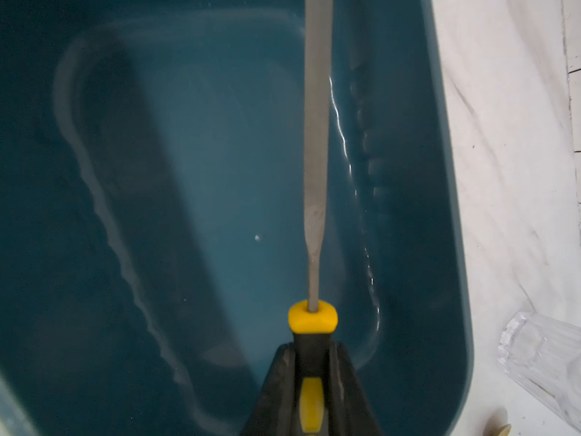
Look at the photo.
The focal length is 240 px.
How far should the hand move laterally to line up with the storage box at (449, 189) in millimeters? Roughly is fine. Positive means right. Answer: 59
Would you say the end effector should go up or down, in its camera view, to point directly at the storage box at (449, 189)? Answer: up
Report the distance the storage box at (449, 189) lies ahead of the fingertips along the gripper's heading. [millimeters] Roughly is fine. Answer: 39
